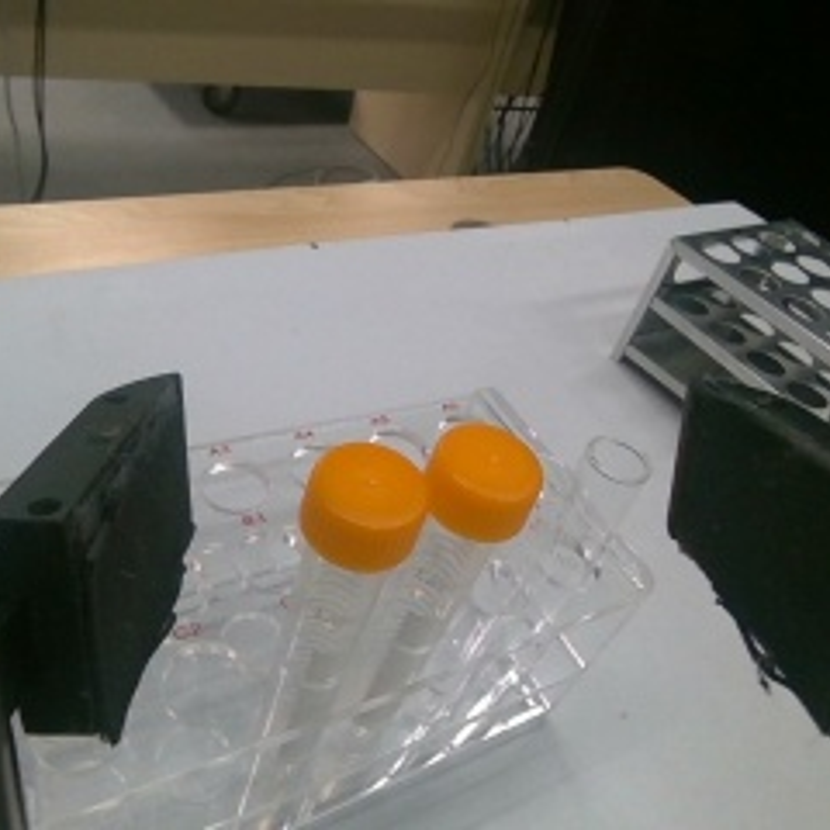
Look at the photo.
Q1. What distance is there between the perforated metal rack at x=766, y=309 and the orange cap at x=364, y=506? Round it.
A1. Approximately 0.27 m.

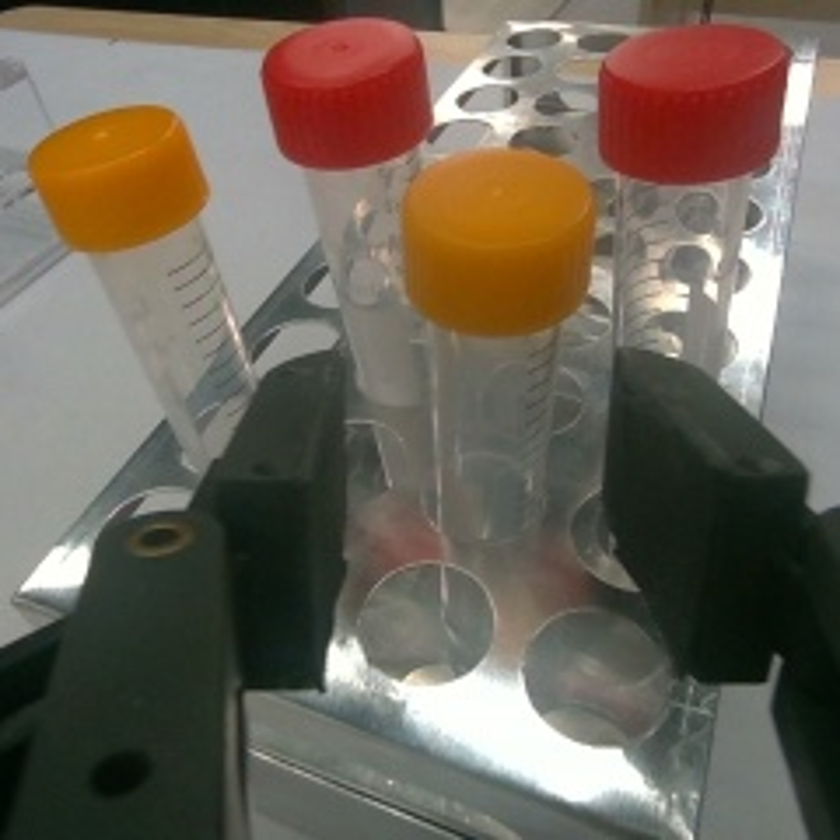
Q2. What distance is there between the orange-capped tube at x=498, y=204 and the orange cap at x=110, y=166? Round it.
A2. Approximately 0.05 m.

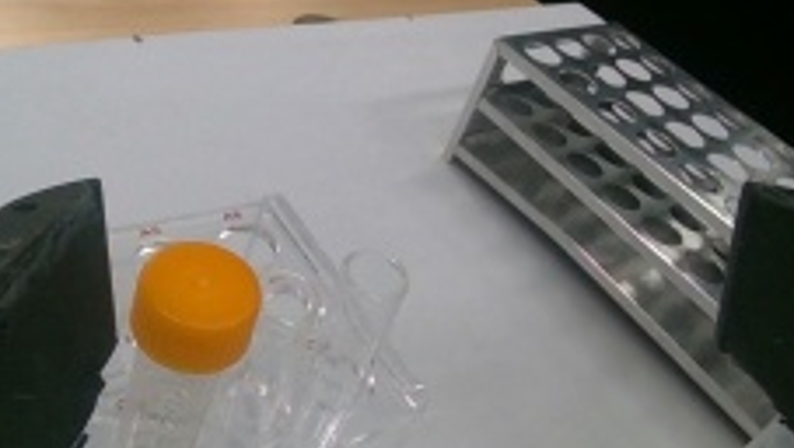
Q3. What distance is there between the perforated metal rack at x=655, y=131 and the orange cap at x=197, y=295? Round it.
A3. Approximately 0.27 m.

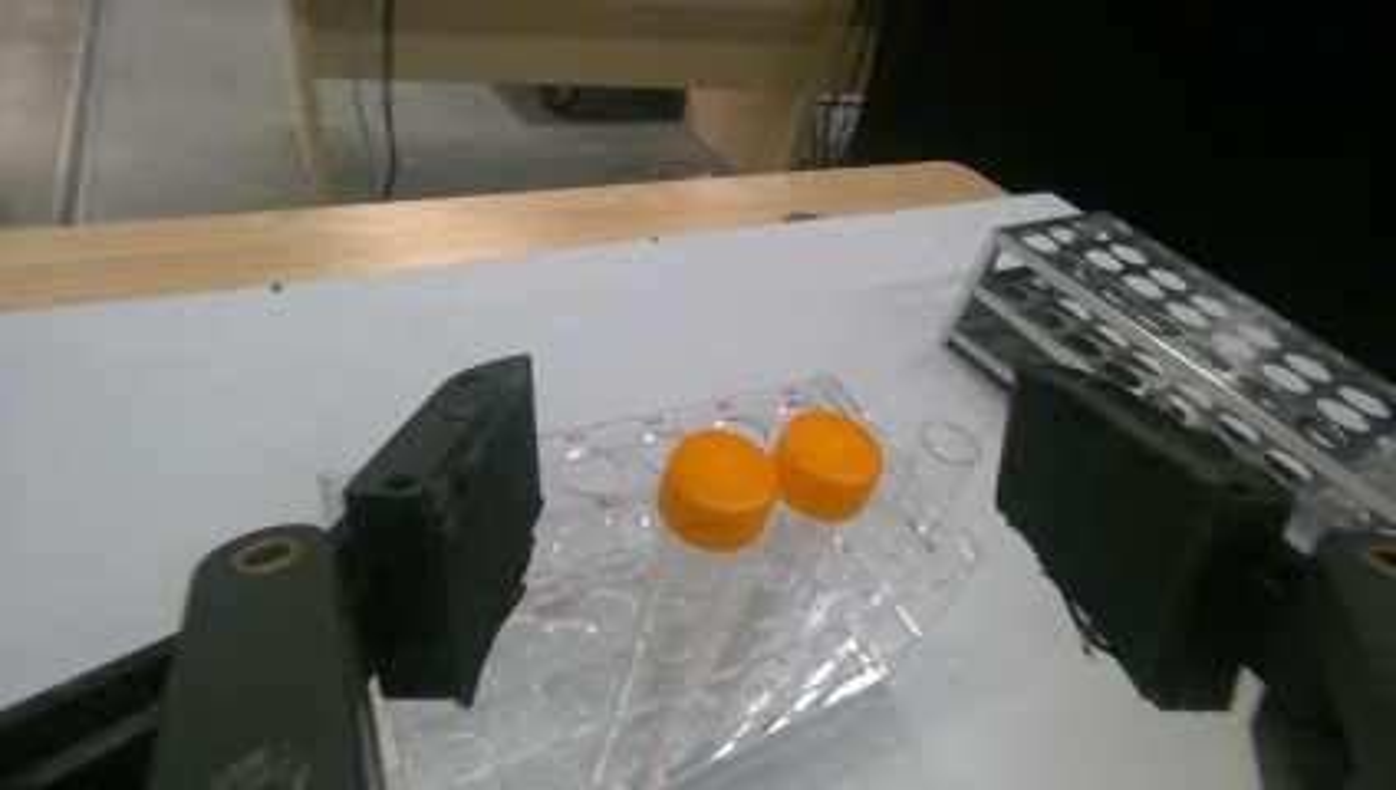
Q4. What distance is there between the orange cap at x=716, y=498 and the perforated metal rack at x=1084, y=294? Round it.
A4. Approximately 0.28 m.

